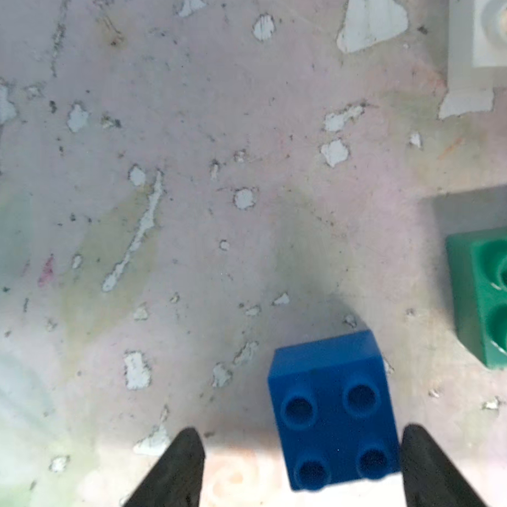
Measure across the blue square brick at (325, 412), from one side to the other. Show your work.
Real span ~ 2.9 cm
Edge pixels: (275, 423), (391, 400)
Apparent span = sqrt((391 - 275)**2 + (423 - 400)**2) = 118 px
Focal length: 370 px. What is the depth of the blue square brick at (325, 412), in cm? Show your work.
Distance = focal length * real span / apparent span = 370 * 2.9 / 118 = 9.1 cm
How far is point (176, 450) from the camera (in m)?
0.084
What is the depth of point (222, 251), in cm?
11.5
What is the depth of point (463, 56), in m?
0.096
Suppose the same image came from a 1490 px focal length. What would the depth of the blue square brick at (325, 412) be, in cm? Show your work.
Distance = focal length * real span / apparent span = 1490 * 2.9 / 118 = 36.6 cm
